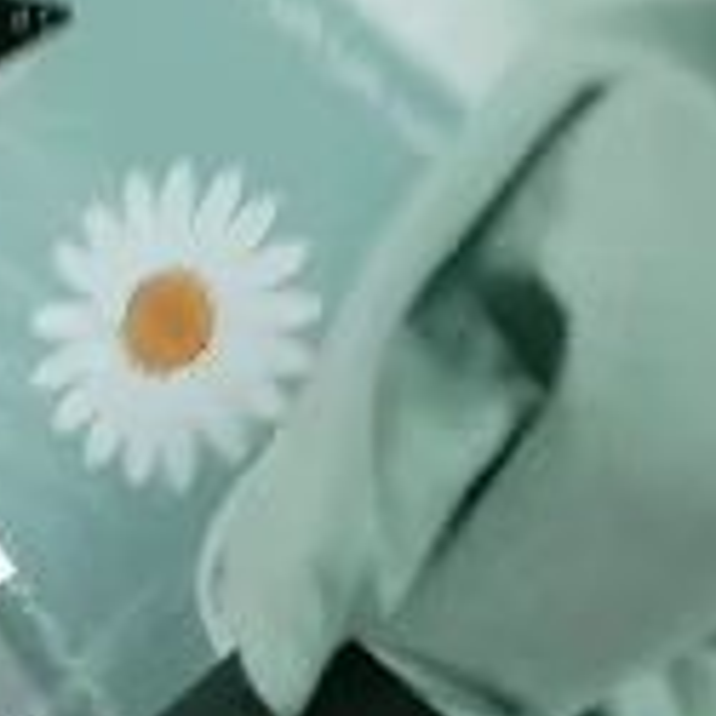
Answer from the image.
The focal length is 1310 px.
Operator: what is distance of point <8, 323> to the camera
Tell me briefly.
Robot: 534 mm from the camera.
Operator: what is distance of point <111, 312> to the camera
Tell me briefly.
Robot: 514 mm from the camera.
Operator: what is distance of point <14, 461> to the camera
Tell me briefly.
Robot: 523 mm from the camera.
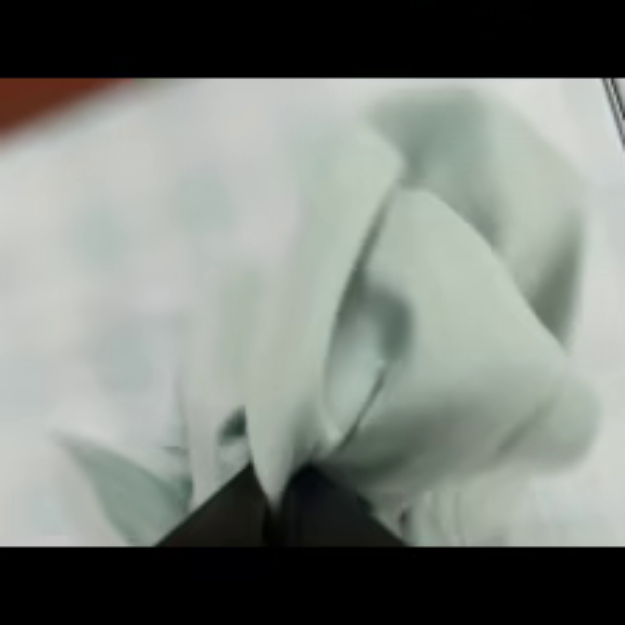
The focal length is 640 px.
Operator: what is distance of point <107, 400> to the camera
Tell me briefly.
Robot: 417 mm from the camera.
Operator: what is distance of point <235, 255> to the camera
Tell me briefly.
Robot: 408 mm from the camera.
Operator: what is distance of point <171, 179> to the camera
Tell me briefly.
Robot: 425 mm from the camera.
